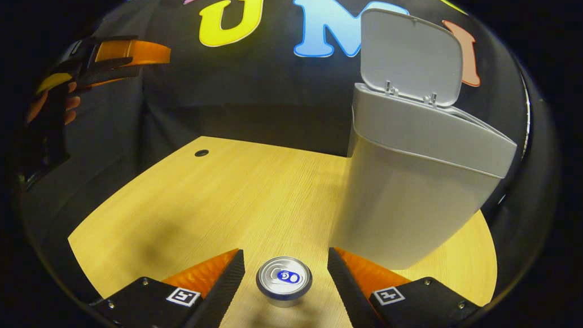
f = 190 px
[INFO] depth to the point at 280,169: 509 mm.
[INFO] the point at 416,77 / the point at 280,169 distance: 425 mm.
[INFO] depth diff the point at 225,211 - the point at 283,277: 230 mm.
[INFO] foreground pick, the point at 267,65 vs the point at 416,77: The point at 416,77.
[INFO] d(the point at 283,277, the point at 161,73): 888 mm.
